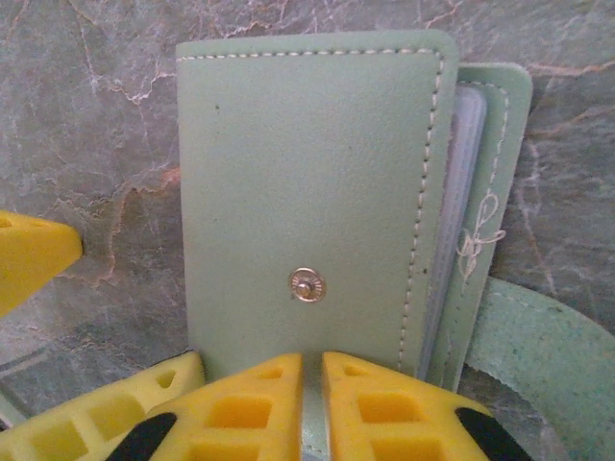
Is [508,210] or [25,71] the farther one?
[25,71]

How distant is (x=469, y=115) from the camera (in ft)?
0.23

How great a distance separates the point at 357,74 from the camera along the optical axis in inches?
2.72

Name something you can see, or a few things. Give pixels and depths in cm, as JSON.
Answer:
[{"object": "holder", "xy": [307, 211], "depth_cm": 8.1}]

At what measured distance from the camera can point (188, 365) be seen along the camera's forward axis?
0.340 ft

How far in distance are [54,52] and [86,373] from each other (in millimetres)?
152

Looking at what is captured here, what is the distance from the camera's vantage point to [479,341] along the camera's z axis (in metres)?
0.08

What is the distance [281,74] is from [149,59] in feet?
0.23

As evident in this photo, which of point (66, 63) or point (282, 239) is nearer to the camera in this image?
point (282, 239)

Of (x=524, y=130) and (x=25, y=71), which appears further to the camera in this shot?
(x=25, y=71)

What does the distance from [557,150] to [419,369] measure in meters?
0.06

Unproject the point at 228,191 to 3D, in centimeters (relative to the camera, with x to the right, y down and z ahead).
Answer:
(-2.0, -0.9, 8.9)

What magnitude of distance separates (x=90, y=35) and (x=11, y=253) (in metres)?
0.09

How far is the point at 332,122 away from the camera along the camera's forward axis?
73 mm

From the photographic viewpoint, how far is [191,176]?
0.09 m

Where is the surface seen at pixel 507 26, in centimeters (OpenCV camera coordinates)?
(3.7, -3.8, 7.1)

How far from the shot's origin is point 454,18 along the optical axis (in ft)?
0.25

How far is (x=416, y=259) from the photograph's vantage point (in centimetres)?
7.4
